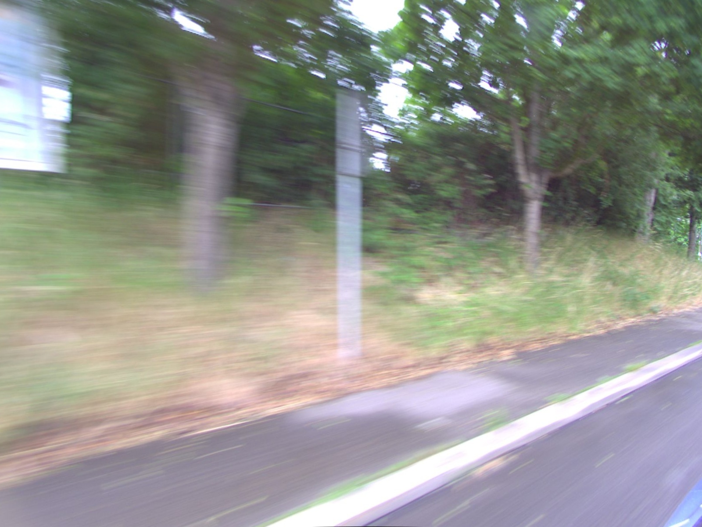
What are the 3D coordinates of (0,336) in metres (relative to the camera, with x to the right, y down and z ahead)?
(-2.92, 0.58, 3.77)

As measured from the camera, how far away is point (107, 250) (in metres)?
5.43

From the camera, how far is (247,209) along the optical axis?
7088 mm

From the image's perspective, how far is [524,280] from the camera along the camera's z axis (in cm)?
877

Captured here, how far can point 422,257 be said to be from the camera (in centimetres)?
840

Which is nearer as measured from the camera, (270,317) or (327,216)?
(270,317)

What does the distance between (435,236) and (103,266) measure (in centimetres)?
689

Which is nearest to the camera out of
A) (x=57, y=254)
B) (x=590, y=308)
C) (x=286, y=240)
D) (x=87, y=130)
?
(x=57, y=254)

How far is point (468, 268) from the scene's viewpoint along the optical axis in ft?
30.4

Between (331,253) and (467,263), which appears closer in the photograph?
(331,253)

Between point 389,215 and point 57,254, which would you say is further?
point 389,215

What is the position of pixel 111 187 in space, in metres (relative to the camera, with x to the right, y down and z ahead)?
(-3.50, -1.07, 6.54)

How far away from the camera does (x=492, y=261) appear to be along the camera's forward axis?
406 inches

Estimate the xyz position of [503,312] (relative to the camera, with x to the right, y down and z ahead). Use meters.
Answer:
(2.58, 0.81, 7.30)

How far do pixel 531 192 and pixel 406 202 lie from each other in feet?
9.93

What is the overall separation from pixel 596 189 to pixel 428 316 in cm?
1260

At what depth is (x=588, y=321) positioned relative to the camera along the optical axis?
26.9ft

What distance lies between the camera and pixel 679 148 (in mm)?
11292

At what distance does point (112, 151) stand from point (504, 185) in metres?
10.1

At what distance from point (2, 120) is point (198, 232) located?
2.87 m

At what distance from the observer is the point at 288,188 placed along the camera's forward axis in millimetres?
9053

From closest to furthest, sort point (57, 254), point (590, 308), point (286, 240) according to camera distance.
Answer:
1. point (57, 254)
2. point (286, 240)
3. point (590, 308)

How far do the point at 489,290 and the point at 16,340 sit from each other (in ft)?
20.9
